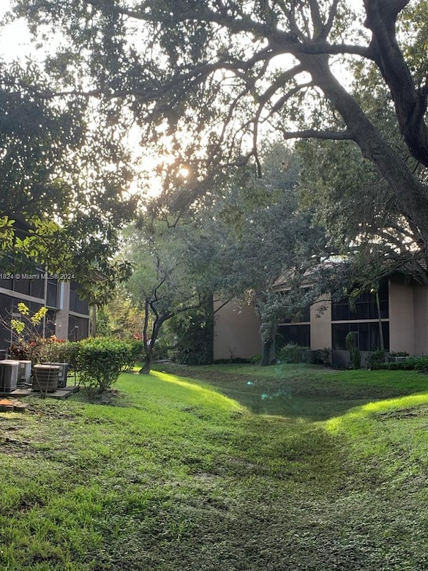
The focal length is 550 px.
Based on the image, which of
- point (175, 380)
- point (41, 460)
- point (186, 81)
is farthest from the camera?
point (175, 380)

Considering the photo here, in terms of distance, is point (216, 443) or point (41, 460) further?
point (216, 443)

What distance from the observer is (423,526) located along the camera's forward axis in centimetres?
509

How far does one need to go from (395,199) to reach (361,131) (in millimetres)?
4157

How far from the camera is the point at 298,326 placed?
31887 mm

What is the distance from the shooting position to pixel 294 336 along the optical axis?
105 feet

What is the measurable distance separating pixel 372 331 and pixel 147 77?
20595 millimetres

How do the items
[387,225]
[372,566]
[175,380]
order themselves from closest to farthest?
[372,566] → [387,225] → [175,380]

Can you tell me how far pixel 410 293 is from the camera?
87.1 feet

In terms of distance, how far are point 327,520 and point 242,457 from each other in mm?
2874

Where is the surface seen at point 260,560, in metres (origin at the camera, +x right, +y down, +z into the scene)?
(0.40, 2.33, 4.70)

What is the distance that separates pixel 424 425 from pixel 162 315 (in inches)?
665

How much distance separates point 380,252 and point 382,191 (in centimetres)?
453

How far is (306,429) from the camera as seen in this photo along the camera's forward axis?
11.8m

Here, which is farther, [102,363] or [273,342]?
[273,342]

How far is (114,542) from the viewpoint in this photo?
4713 millimetres

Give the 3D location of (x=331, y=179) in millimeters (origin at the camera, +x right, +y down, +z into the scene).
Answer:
(2942, -2657, 13783)

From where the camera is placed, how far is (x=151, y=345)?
21.4m

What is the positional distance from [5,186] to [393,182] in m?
6.57

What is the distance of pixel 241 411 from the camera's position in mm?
14341

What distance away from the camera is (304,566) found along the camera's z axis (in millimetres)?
4572

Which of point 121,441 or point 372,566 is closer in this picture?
point 372,566

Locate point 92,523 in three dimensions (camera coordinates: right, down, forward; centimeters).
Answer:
(-109, 213, 498)
